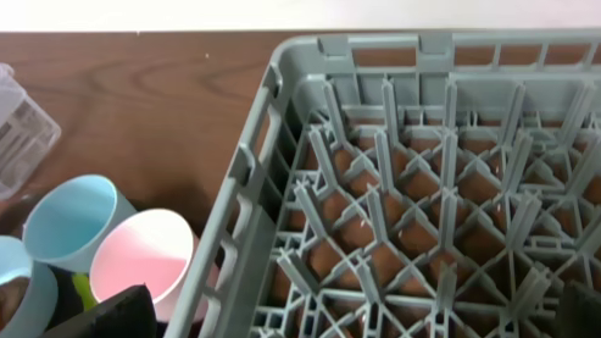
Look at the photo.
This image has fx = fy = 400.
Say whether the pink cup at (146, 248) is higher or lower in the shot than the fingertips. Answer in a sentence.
The pink cup at (146, 248) is higher in the shot.

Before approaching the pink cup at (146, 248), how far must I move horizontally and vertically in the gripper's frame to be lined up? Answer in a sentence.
In the gripper frame, pointing the fingers straight at the pink cup at (146, 248) calls for a shift of 0.154 m left and 0.099 m down.

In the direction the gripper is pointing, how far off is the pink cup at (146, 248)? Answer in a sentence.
For the fingertips to be even with the pink cup at (146, 248), the arm must advance 0.167 m.

